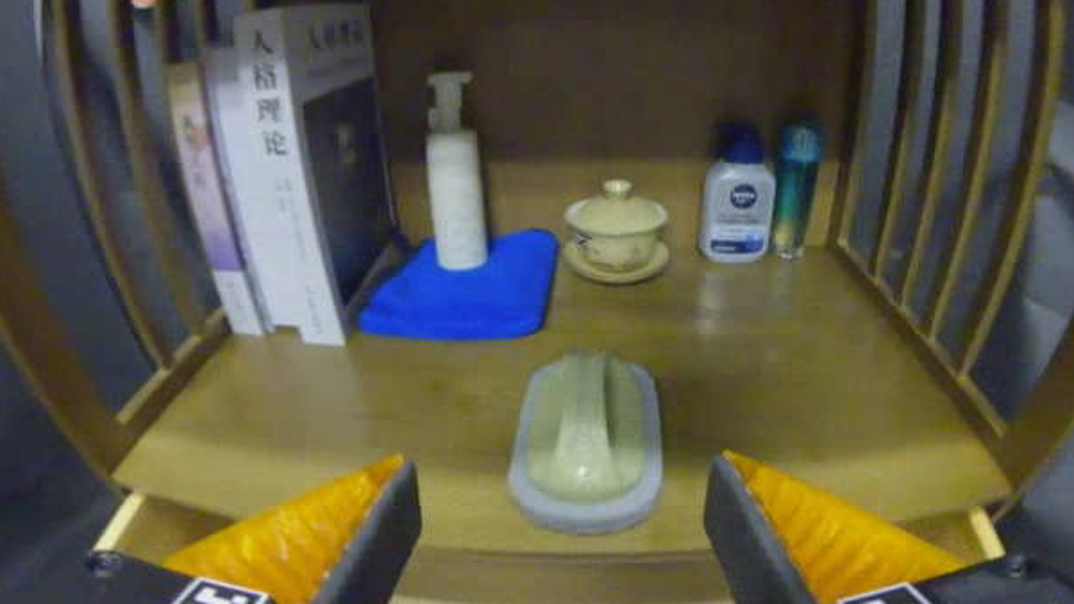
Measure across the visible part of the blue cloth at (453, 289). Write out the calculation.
Physical size ≈ 14.5 cm
Edge pixels: (373, 298), (551, 280)
Apparent size = √((551 - 373)² + (298 - 280)²) = 179 px
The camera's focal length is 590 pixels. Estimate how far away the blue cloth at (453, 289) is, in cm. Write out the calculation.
Distance from the camera = focal length × physical size / apparent size = 590 × 14.5 / 179 = 47.8 cm
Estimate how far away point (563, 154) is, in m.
0.52
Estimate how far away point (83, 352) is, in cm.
95.8
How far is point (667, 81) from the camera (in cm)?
48.9
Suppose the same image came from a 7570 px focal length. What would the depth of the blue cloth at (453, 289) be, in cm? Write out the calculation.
Distance from the camera = focal length × physical size / apparent size = 7570 × 14.5 / 179 = 613.2 cm
